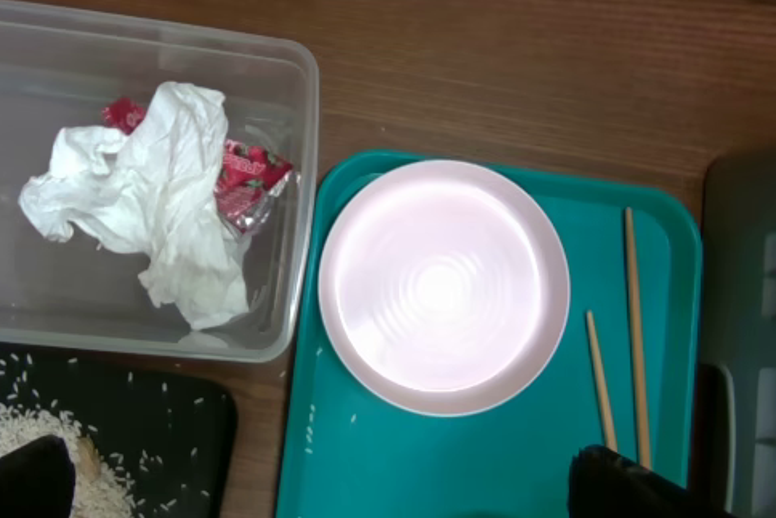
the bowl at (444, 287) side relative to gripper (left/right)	right
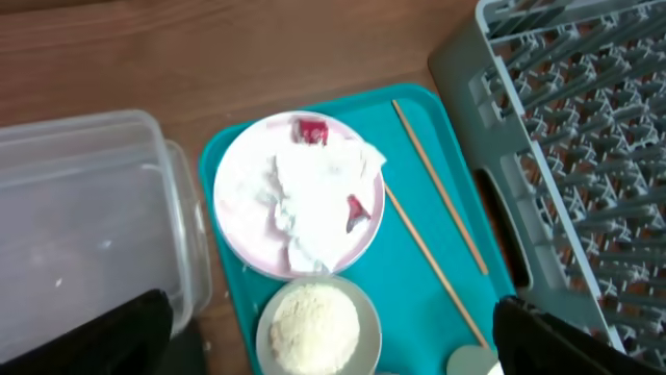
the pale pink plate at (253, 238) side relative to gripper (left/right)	left
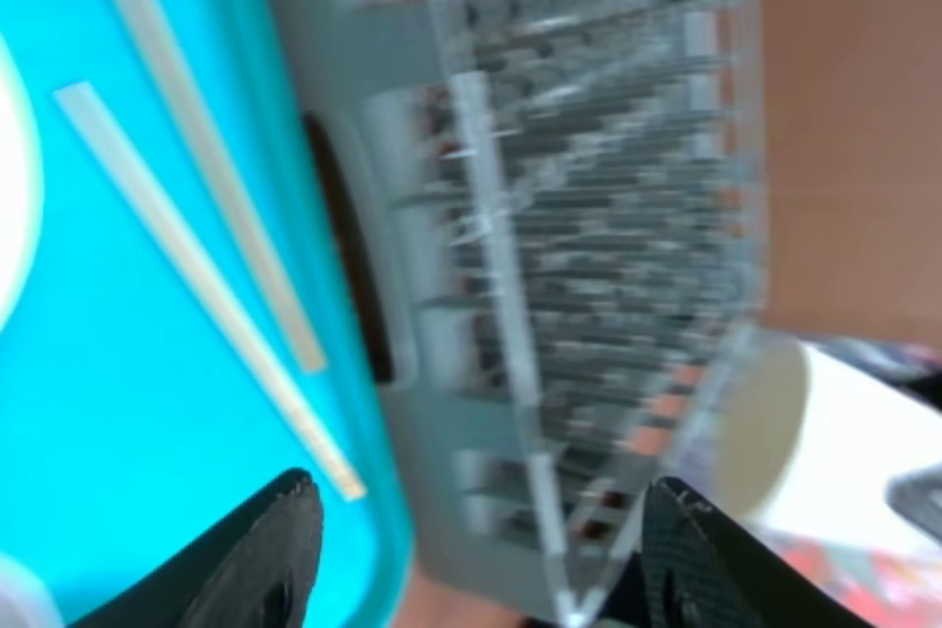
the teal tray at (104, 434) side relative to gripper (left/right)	left
